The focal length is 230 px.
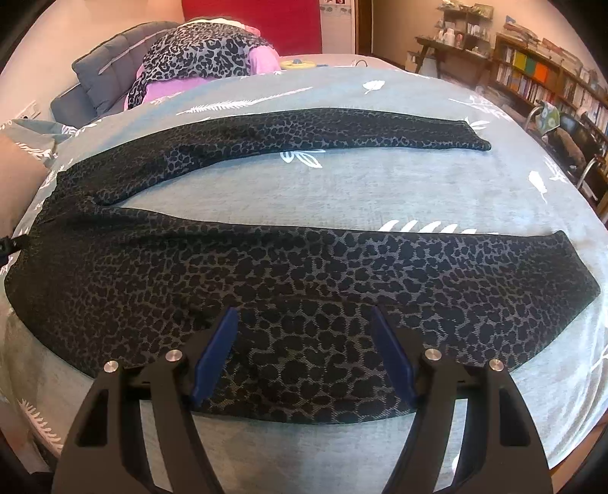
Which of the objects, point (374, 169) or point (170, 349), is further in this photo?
point (374, 169)

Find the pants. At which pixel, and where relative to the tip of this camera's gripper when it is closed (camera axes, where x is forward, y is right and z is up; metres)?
(304, 274), offset (0.035, 0.000, 0.019)

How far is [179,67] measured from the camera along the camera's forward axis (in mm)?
635

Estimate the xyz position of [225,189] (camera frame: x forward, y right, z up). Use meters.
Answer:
(0.241, -0.084, 0.065)

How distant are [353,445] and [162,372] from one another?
0.342 ft

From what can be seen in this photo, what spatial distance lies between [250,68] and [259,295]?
3.089 feet

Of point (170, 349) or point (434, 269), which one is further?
point (434, 269)

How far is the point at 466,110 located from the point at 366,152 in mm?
372

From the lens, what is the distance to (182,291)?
162mm

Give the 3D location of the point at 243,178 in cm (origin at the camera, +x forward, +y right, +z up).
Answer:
(25.1, -6.6, 7.9)

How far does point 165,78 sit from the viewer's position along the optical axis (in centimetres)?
64.4

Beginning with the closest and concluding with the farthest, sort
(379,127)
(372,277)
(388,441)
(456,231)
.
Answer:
(388,441)
(372,277)
(456,231)
(379,127)

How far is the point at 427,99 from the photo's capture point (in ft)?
1.26

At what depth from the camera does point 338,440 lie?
0.309ft

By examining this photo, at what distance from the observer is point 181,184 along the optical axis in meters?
0.26

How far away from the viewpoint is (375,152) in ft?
0.89

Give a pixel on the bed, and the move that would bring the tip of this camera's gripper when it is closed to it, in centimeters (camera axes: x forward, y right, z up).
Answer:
[380, 189], offset (9.8, 7.9, 9.7)

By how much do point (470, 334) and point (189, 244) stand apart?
0.23 m

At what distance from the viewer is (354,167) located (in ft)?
0.82
